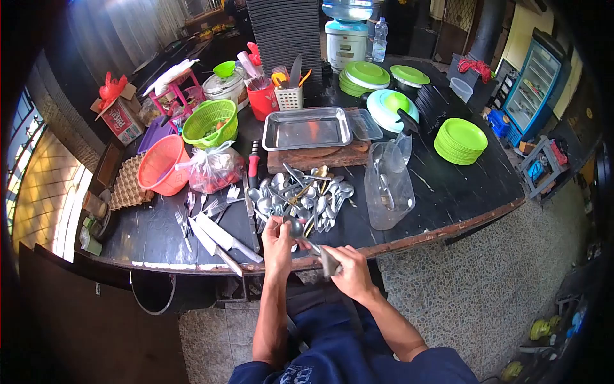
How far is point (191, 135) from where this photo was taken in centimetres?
73.2

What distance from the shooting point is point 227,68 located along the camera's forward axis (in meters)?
0.730

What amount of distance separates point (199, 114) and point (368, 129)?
0.732m

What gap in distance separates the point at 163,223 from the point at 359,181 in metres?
0.760

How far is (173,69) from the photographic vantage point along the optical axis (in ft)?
1.760

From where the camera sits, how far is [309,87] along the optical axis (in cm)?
81.8

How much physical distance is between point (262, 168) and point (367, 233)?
418 millimetres

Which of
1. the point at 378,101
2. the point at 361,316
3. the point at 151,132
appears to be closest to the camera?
the point at 361,316

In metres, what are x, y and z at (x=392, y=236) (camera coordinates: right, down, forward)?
(0.254, 0.140, 0.548)

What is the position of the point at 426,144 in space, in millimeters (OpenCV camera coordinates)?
(486, -192, 691)

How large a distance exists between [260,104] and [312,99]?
0.269 meters

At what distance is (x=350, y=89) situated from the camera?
2.761ft

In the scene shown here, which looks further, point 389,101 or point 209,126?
point 209,126

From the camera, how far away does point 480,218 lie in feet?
1.732

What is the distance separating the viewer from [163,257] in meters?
0.542

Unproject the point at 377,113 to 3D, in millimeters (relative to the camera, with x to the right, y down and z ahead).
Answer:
(283, -320, 734)

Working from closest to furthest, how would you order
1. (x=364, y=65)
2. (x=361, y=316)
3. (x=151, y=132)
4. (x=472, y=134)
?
(x=361, y=316)
(x=472, y=134)
(x=364, y=65)
(x=151, y=132)

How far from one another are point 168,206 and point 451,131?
1.146 metres

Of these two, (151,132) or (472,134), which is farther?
(151,132)

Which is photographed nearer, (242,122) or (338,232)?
(338,232)

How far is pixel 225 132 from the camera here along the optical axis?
25.85 inches

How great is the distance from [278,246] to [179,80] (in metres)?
0.779

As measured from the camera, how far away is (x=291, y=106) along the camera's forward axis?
0.773m
